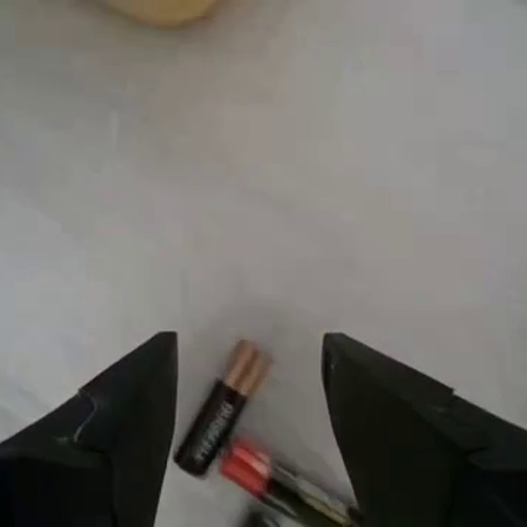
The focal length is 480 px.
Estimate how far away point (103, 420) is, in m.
0.063
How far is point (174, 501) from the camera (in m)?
0.167
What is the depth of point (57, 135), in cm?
18.9
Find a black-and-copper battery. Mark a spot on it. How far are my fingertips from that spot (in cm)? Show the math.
Where the fingertips would meet: pixel (252, 347), depth ≈ 10.9 cm
Black-and-copper battery: pixel (220, 407), depth ≈ 16.4 cm
Forward = object depth - fingertip depth = 16.4 - 10.9 = 5.5 cm
Right of the fingertips ≈ -0.6 cm
Down from the fingertips ≈ 3.0 cm
Straight-line distance = √(forward² + right² + down²) = √(5.5² + (-0.6)² + 3.0²) = 6.3 cm
